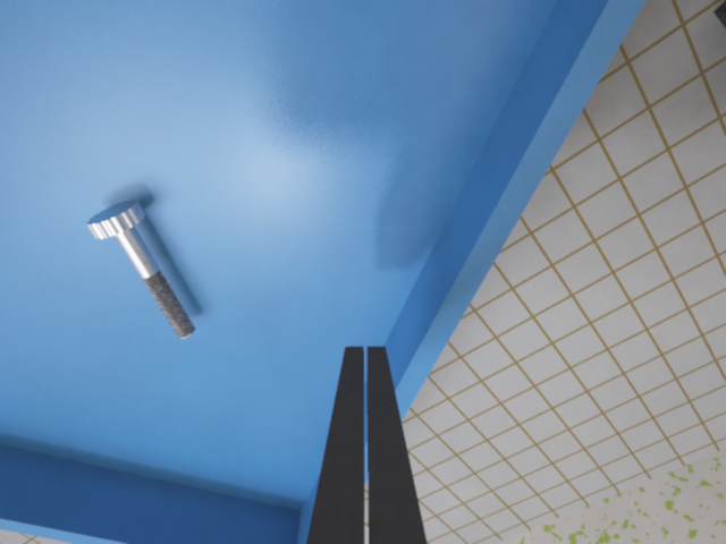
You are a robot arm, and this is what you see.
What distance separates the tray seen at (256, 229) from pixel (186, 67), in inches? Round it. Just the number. 2
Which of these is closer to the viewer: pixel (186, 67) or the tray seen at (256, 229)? pixel (186, 67)
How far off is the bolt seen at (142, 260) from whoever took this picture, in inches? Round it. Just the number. 6
